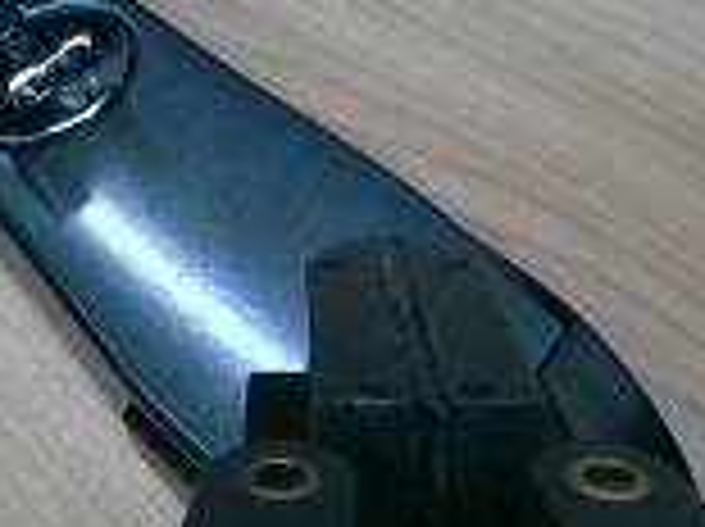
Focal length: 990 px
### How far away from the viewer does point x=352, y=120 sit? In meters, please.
Its depth is about 0.162 m.

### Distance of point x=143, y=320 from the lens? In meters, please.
Around 0.130 m.

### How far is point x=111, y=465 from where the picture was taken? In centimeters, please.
I'd estimate 13.5 cm.

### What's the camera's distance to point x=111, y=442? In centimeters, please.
Close to 13.6 cm.

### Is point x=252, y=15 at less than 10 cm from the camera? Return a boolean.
False

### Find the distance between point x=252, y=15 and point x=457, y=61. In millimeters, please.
Looks like 37 mm.

